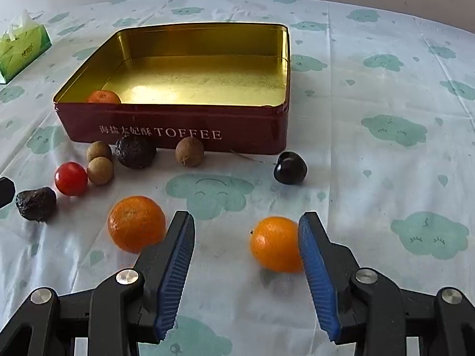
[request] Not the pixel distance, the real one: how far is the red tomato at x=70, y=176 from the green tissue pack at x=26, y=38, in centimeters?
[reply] Roughly 40.5 centimeters.
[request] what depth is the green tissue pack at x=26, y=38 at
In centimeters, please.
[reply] Roughly 42.9 centimeters.
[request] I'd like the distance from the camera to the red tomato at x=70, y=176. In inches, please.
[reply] Roughly 8.8 inches.
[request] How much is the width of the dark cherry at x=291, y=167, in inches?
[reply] Roughly 1.0 inches.
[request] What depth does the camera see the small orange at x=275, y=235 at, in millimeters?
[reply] Roughly 176 millimeters.
